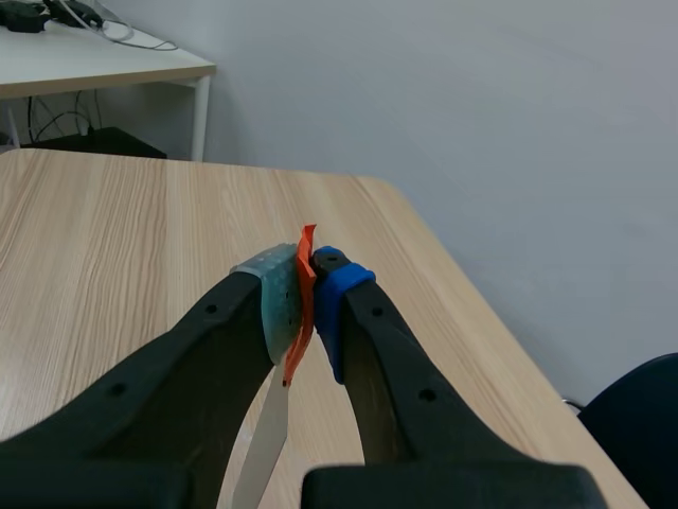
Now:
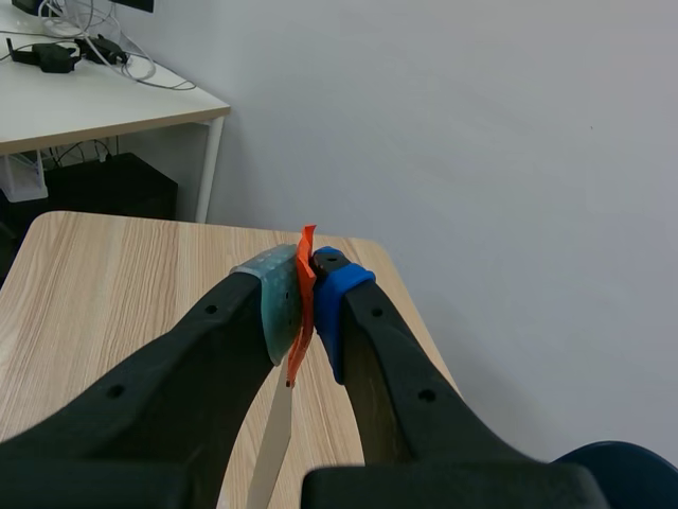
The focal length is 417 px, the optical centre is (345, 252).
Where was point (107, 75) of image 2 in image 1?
[81, 37]
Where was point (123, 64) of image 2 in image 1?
[98, 27]
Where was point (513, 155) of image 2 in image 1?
[525, 75]
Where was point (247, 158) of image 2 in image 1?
[238, 121]
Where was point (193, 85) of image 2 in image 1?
[175, 46]
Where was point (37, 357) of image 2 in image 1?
[1, 284]
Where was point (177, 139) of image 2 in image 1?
[163, 109]
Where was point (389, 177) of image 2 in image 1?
[391, 120]
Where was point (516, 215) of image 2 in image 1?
[533, 143]
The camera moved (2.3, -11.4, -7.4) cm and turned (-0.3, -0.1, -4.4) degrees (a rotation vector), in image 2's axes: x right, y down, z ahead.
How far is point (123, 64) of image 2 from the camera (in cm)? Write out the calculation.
Match in image 1: (98, 27)
Lens distortion: small
Corrected for the turn = (98, 27) rotated by (0.3, 0.1, 4.4) degrees = (116, 6)
Parallax in y = 6 - 64 = -58 px
Pixels from centre = 6 - 252 = -246 px
Depth = (focal length * move down - pixels from centre * move ahead) / parallax = (417 * (-11.4) - (-246) * (-7.4)) / (-58) = (-4753.8 - 1820.4) / (-58) = -6574.2 / (-58) = 113.3 cm
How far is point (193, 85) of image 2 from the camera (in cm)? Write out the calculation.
Match in image 1: (175, 46)
Lens distortion: small
Corrected for the turn = (175, 46) rotated by (0.3, 0.1, 4.4) degrees = (192, 31)
Parallax in y = 31 - 85 = -54 px
Pixels from centre = 31 - 252 = -221 px
Depth = (focal length * move down - pixels from centre * move ahead) / parallax = (417 * (-11.4) - (-221) * (-7.4)) / (-54) = (-4753.8 - 1635.4) / (-54) = -6389.2 / (-54) = 118.3 cm
